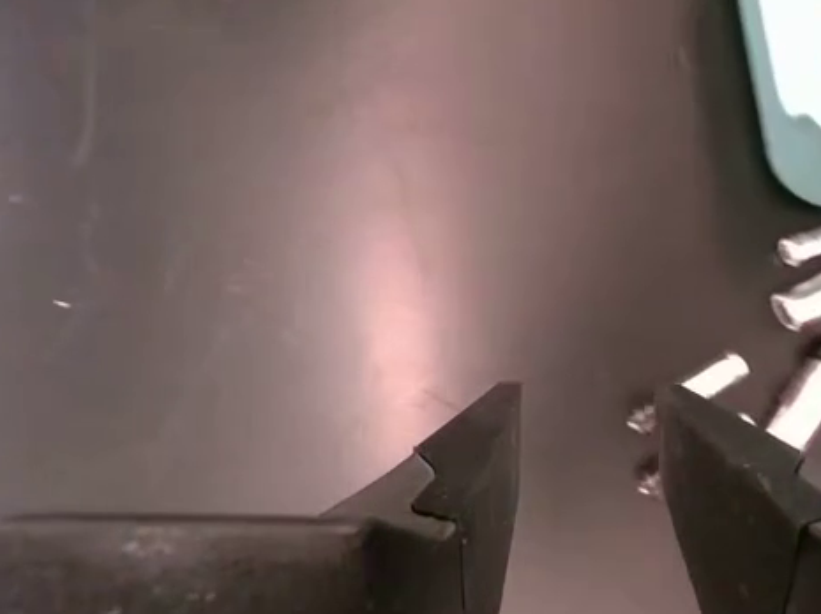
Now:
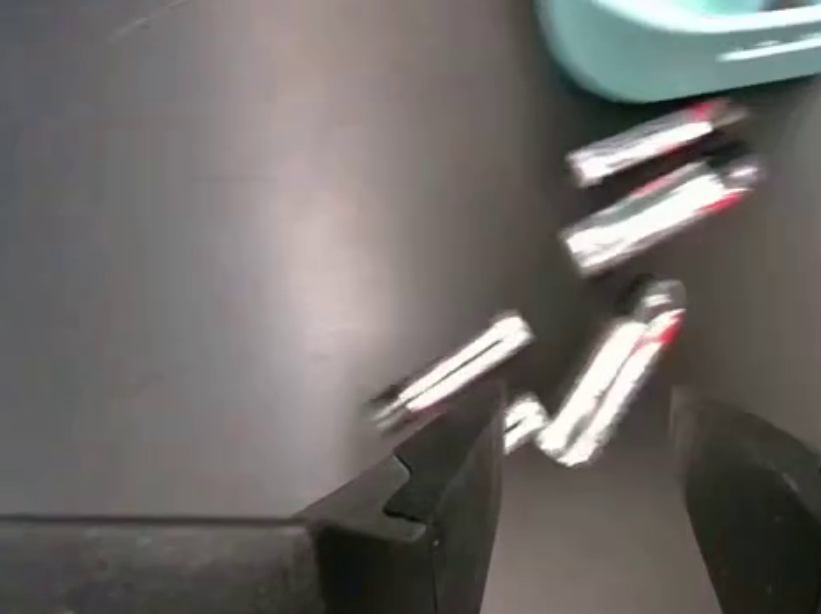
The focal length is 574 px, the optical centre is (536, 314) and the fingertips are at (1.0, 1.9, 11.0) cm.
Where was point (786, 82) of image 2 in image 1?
out of view
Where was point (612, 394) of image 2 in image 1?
[810, 419]
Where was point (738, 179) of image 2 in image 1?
out of view
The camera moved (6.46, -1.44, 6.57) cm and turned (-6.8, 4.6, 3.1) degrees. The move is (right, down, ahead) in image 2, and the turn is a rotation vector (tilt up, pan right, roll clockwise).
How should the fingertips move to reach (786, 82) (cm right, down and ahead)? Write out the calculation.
Match in image 1: out of view, so can't triangulate
Depth by eye ≈ 15.9 cm
Right of the camera = (x - centre x) * depth / focal length = (786 - 536) * 15.9 / 574 = 6.9 cm
Down from the camera = (y - centre y) * depth / focal length = (82 - 314) * 15.9 / 574 = -6.4 cm
Offset = (right, down, depth) - fingertips = (6.9, -6.4, 15.9) - (1.0, 1.9, 11.0) = (5.9, -8.3, 4.9) cm
Between the fingers? no
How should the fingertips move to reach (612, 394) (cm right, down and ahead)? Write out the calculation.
Match in image 1: (810, 419)
Lens distortion: small
With the camera's turn undone = (810, 419) rotated by (6.8, -4.6, -3.1) degrees = (756, 334)
Parallax in x = 756 - 612 = 144 px
Pixels from centre = 756 - 536 = 220 px
Depth = (focal length * move right - pixels from centre * move ahead) / parallax = (574 * 6.46 - 220 * 6.57) / 144 = (3708.04 - 1445.4) / 144 = 2262.64 / 144 = 15.7 cm
Right of the camera = (x - centre x) * depth / focal length = (612 - 536) * 15.7 / 574 = 2.1 cm
Down from the camera = (y - centre y) * depth / focal length = (394 - 314) * 15.7 / 574 = 2.2 cm
Offset = (right, down, depth) - fingertips = (2.1, 2.2, 15.7) - (1.0, 1.9, 11.0) = (1.1, 0.3, 4.7) cm
Between the fingers? no
